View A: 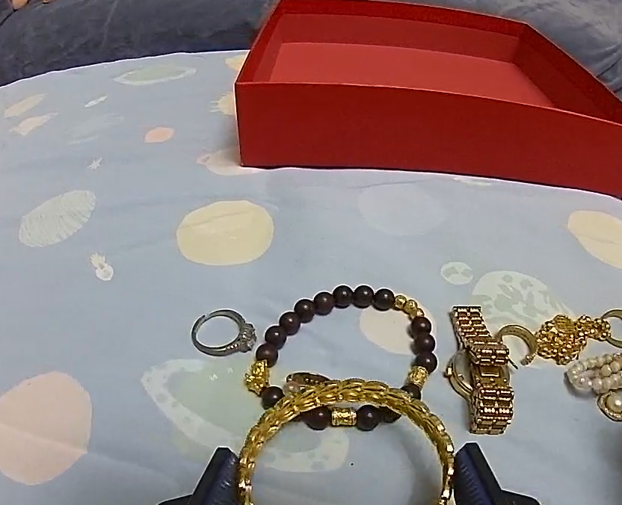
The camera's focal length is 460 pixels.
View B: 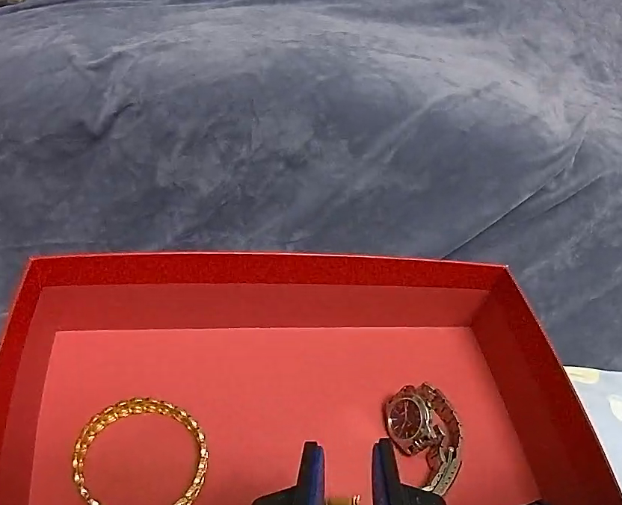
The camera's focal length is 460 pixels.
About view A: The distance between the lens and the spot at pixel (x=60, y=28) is 32.1 in.
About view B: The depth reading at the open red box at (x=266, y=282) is 8.5 in.
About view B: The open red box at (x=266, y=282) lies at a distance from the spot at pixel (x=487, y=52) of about 31.7 in.
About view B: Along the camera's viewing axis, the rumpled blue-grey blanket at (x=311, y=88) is 23.1 in out.
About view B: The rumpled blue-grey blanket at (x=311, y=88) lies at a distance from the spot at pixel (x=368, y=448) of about 19.7 in.
